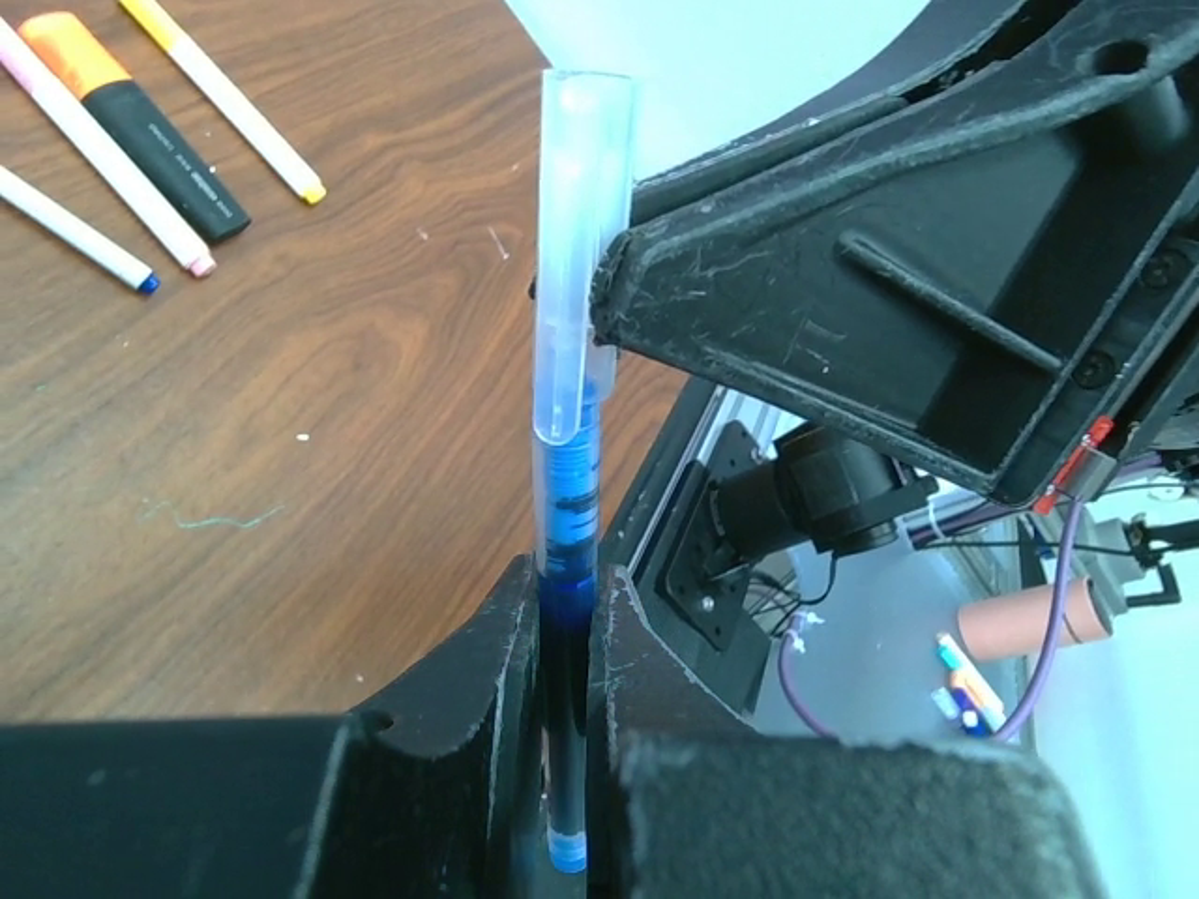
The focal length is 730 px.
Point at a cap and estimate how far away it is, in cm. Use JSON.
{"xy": [60, 38], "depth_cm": 30.3}
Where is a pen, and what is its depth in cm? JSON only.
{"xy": [109, 253], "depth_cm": 29.2}
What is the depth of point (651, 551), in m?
0.48
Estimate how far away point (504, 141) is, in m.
0.54
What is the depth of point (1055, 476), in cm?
12.2
